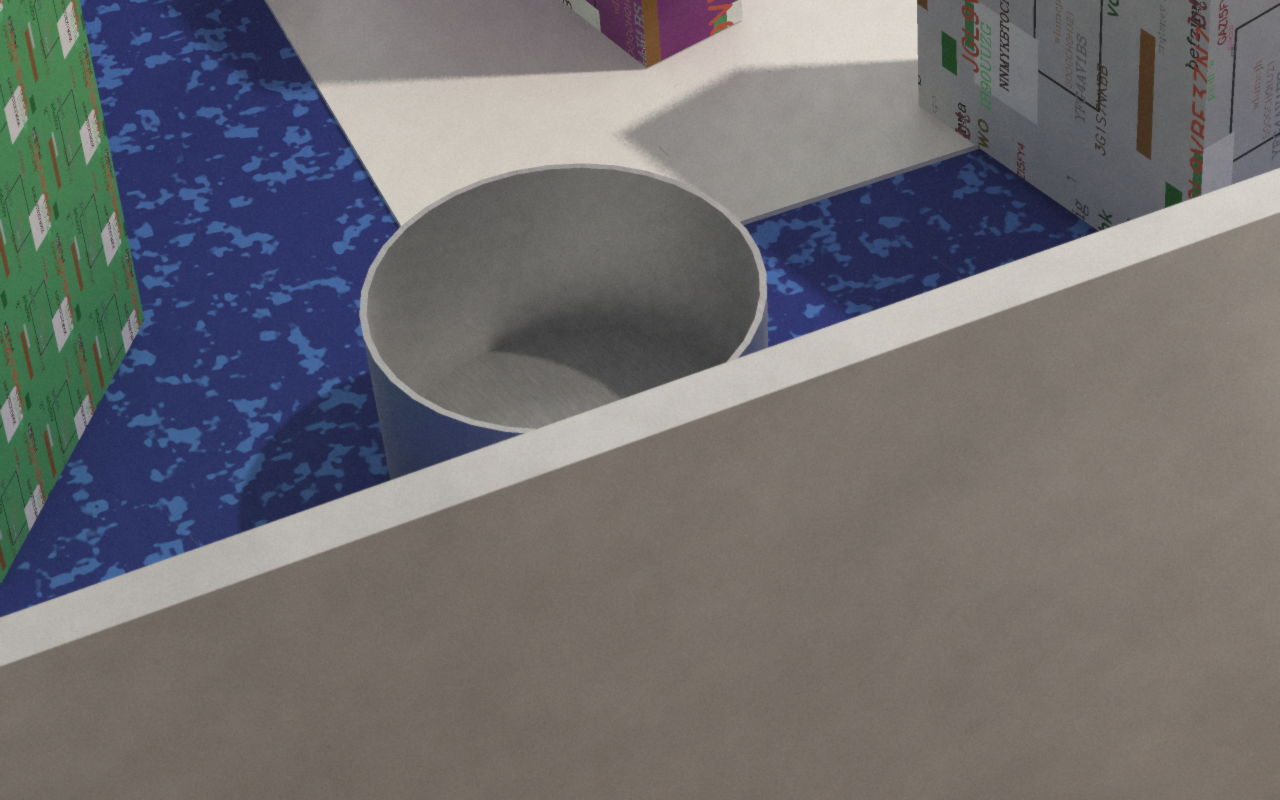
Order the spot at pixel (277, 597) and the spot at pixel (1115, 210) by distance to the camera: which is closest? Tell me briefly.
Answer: The spot at pixel (277, 597) is the nearer one.
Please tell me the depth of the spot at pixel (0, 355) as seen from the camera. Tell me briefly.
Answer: The camera is 157 cm from the spot at pixel (0, 355).
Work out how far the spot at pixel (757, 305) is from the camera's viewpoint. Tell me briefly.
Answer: Looks like 160 cm.
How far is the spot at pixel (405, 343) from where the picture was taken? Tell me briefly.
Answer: 164 cm or so.
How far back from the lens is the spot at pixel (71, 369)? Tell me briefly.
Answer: I'd say 165 cm.
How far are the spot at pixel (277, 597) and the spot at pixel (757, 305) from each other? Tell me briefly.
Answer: I get 45 cm.
